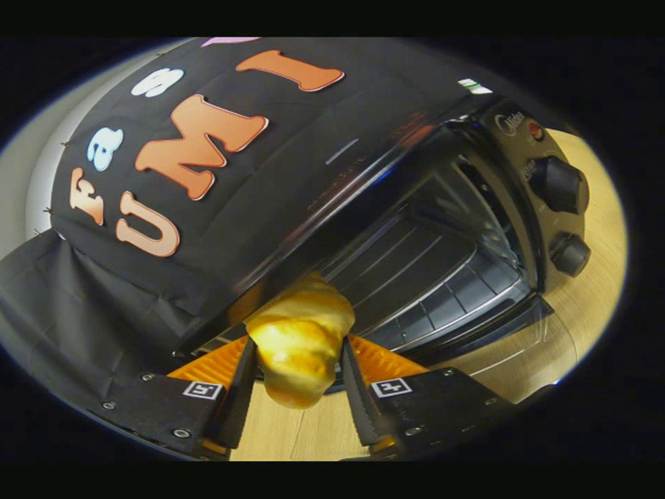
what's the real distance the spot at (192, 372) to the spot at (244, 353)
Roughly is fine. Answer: The estimated distance from the spot at (244, 353) to the spot at (192, 372) is 0.04 metres.
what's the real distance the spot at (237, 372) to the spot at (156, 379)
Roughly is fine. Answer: The estimated distance from the spot at (156, 379) to the spot at (237, 372) is 0.05 metres.
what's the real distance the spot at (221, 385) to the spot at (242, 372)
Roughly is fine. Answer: The estimated distance from the spot at (242, 372) to the spot at (221, 385) is 0.02 metres.
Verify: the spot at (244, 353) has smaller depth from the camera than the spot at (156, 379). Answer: No
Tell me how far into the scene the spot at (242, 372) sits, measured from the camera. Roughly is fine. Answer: In camera coordinates, the spot at (242, 372) has a depth of 0.08 metres.
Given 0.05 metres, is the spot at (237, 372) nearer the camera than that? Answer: No
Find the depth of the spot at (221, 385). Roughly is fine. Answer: The depth of the spot at (221, 385) is 0.06 metres.
